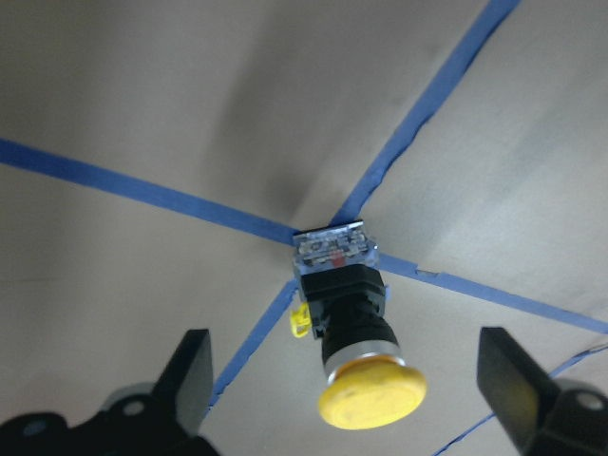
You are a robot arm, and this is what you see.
Along the viewing direction, how far away is the surface at (55, 431)?

Approx. 9 cm.

Quick check: how far is the surface at (341, 47) from the surface at (501, 288)?

Approx. 18 cm.

How far back is the surface at (306, 417) relative to the surface at (574, 76), as seen by the camera?

Approx. 15 cm.

How far apart, point to point, are the surface at (574, 76) and the surface at (55, 431)?

Approx. 21 cm.

depth from camera for the surface at (454, 106)

Approx. 18 cm.

Next, the distance between the surface at (454, 106) and the surface at (306, 417).

Approx. 25 cm.

Are the camera and the surface at (341, 47) less than 7 cm apart? Write 1 for yes and 0 for no.

0

